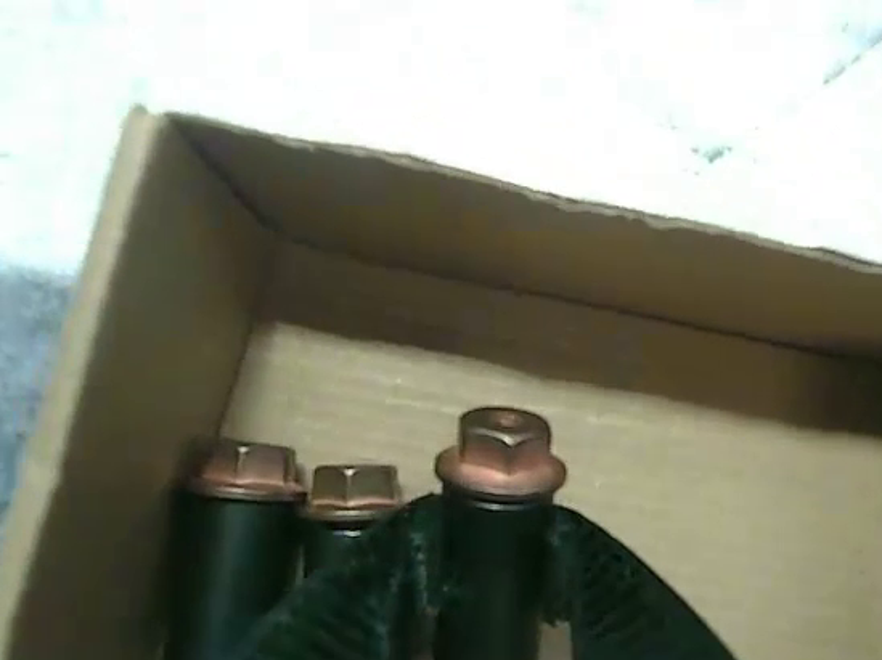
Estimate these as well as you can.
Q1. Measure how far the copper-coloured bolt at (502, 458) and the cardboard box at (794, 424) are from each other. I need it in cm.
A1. ~7.6 centimeters.

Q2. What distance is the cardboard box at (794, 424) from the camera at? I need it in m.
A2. ~0.160 meters.

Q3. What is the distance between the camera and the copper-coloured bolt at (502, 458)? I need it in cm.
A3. ~11.7 centimeters.

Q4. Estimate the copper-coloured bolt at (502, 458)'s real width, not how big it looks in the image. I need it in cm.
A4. ~1.8 centimeters.

